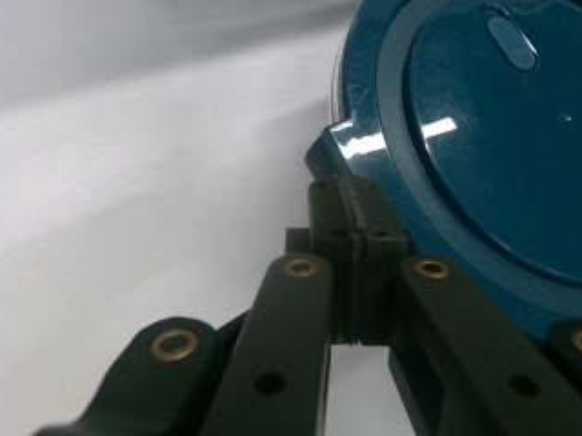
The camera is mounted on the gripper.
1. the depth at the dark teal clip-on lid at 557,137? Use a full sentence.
The dark teal clip-on lid at 557,137 lies at roughly 11 centimetres from the camera.
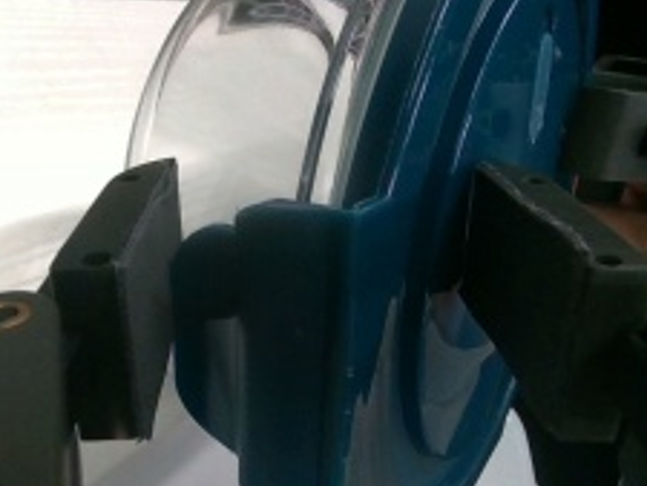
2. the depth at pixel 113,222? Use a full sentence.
Pixel 113,222 lies at roughly 9 centimetres from the camera.
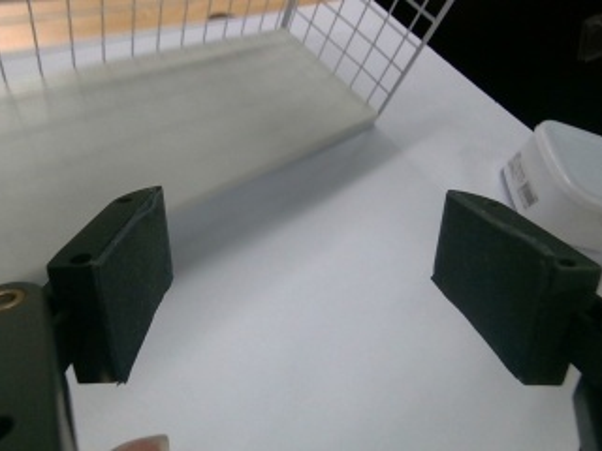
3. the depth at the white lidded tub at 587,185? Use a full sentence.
The white lidded tub at 587,185 lies at roughly 38 centimetres from the camera.
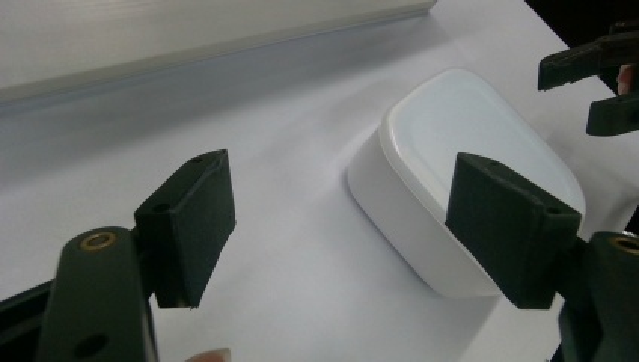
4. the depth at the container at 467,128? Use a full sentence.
The container at 467,128 lies at roughly 20 centimetres from the camera.
